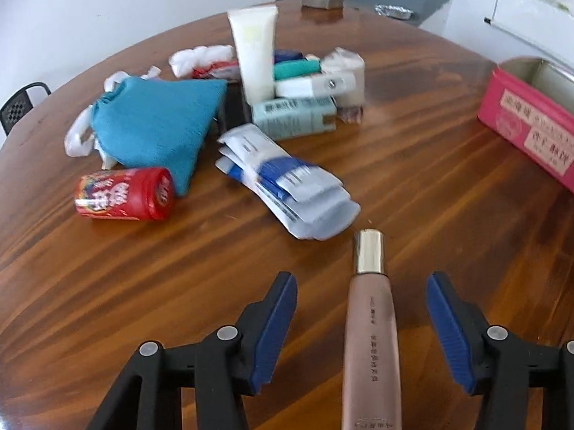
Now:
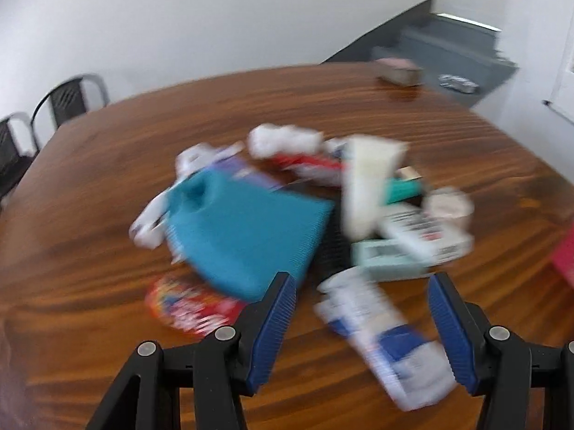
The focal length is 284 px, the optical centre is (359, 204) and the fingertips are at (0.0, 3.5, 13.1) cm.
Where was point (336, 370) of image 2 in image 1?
[232, 219]
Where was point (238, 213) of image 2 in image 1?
[144, 97]
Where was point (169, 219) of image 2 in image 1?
[92, 124]
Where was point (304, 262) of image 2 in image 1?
[202, 128]
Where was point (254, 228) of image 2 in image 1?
[156, 106]
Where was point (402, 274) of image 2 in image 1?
[300, 126]
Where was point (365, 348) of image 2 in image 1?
[250, 178]
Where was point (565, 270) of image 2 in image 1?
[493, 121]
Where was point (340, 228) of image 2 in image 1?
[243, 104]
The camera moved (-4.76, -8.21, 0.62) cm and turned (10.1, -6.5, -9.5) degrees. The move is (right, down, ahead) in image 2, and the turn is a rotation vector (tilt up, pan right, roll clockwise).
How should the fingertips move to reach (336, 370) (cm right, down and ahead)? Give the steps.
In image 1: (232, 219)
Lens distortion: too large to triangulate
Depth by eye ≈ 16.4 cm
Right of the camera ≈ -1.5 cm
Down from the camera ≈ 10.9 cm
Offset = (right, down, depth) − fingertips = (-1.5, 10.9, 16.4) − (0.0, 3.5, 13.1) = (-1.5, 7.4, 3.3) cm
Between the fingers? no
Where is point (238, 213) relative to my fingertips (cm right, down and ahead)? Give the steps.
In image 1: (144, 97)
Lens distortion: too large to triangulate
Depth by eye ≈ 18.5 cm
Right of the camera ≈ -8.4 cm
Down from the camera ≈ 0.6 cm
Offset = (right, down, depth) − fingertips = (-8.4, 0.6, 18.5) − (0.0, 3.5, 13.1) = (-8.4, -2.9, 5.4) cm
Between the fingers? no
